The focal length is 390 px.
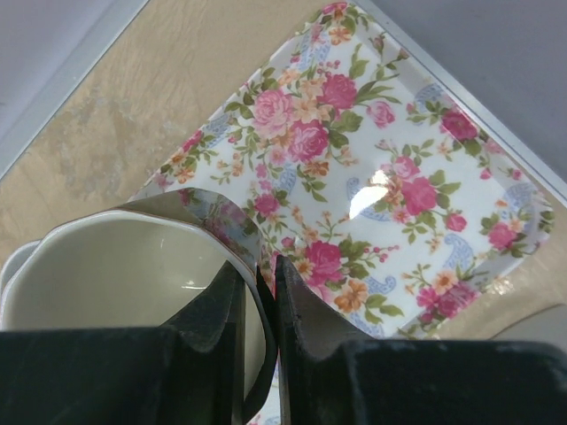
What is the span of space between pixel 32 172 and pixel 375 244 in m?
0.28

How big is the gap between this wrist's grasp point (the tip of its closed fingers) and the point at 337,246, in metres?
0.14

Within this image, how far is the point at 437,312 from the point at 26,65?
1.201 feet

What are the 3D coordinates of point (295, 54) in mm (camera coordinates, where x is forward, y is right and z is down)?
(275, 8, -112)

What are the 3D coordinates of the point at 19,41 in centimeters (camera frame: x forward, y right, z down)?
(27.5, -19.6, -12.7)

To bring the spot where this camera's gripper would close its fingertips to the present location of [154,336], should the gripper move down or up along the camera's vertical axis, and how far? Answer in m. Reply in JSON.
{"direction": "up", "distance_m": 0.017}

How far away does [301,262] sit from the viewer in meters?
0.28

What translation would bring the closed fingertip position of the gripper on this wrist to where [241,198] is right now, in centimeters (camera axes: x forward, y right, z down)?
(13.8, -2.2, -3.8)

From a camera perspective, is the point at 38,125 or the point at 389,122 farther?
the point at 38,125

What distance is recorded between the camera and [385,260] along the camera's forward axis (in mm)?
276

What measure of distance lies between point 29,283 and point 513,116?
30.4cm

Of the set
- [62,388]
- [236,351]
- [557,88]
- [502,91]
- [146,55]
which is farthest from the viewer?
[146,55]

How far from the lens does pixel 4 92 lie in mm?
299

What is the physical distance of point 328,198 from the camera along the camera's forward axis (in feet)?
0.91

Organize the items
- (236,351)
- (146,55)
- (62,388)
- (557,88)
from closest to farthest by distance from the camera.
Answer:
(62,388) → (236,351) → (557,88) → (146,55)

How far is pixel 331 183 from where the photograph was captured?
278 millimetres

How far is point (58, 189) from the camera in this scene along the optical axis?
1.013 feet

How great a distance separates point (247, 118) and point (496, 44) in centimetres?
16.9

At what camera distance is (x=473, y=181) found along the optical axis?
0.875 ft

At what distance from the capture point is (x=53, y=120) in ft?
1.01

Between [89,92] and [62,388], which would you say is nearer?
[62,388]

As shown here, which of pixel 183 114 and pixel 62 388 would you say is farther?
pixel 183 114

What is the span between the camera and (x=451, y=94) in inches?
10.10

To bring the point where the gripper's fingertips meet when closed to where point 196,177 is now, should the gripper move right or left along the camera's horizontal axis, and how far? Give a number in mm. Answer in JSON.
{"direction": "left", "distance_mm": 57}

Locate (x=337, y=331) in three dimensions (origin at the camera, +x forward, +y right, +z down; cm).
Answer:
(7.8, 1.1, 2.4)

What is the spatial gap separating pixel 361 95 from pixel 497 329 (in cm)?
18.9

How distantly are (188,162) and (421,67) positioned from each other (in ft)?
0.57
